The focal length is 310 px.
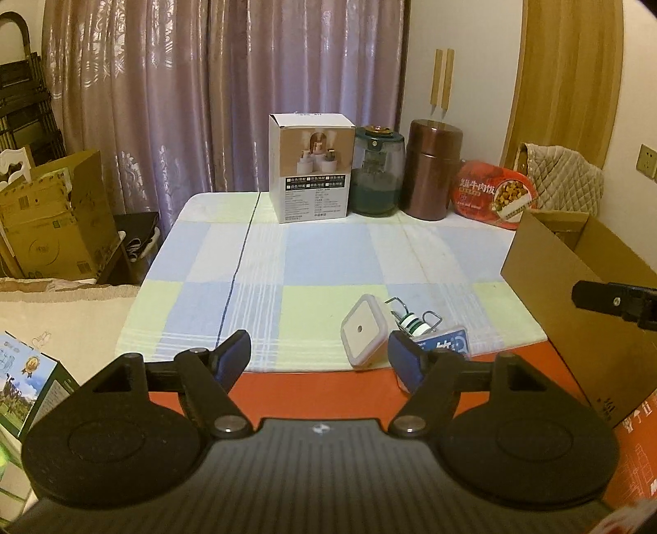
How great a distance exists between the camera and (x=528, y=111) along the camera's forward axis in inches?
22.57

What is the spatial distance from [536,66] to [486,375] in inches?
32.26

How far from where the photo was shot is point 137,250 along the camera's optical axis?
1238 mm

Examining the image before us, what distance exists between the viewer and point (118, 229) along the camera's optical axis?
51.86 inches

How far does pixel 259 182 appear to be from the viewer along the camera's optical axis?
145.2 centimetres

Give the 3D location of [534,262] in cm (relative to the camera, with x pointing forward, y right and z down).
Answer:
(38.3, 31.9, 0.1)

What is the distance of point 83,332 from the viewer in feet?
2.044

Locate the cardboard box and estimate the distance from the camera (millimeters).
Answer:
[546,271], 356 millimeters

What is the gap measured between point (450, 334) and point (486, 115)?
27.47 inches

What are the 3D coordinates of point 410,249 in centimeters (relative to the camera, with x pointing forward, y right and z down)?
(51.5, 15.3, -2.1)

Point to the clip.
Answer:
(412, 320)

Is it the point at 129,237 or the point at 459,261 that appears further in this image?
the point at 129,237

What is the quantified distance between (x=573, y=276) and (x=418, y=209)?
13.84 inches

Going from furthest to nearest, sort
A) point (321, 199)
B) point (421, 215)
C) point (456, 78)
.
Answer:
point (456, 78), point (421, 215), point (321, 199)

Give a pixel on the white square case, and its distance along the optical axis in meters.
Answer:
(363,328), 0.317 meters

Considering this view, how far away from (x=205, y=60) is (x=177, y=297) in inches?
46.79

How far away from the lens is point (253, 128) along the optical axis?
1.286 metres

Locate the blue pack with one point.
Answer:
(445,343)

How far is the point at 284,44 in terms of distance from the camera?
43.18 inches

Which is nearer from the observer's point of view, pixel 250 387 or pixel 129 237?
pixel 250 387

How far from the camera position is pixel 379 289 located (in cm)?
43.2
